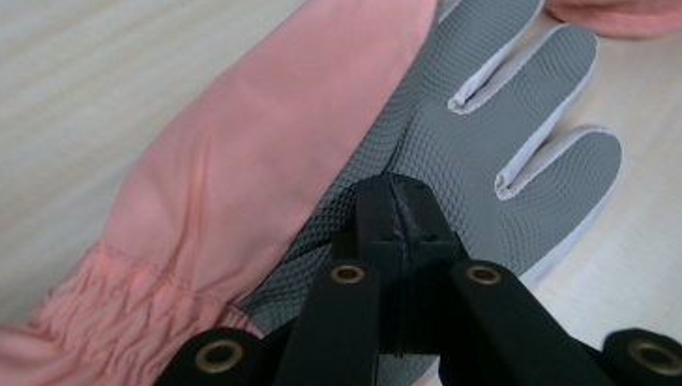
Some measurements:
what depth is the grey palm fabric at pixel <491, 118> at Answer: Around 138 millimeters.
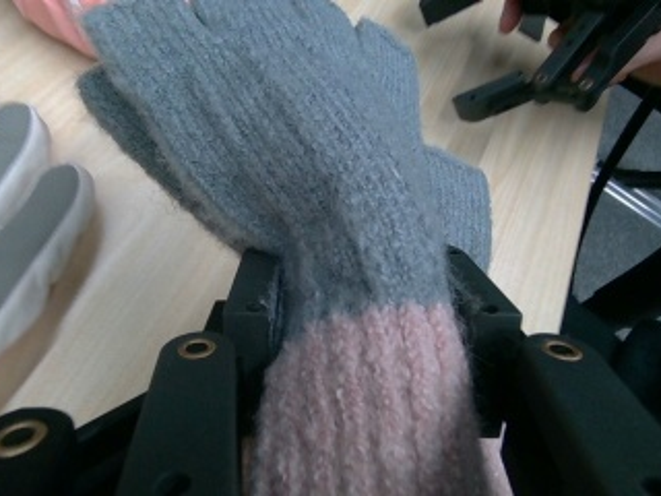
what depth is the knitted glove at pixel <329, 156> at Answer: Around 85 millimeters.
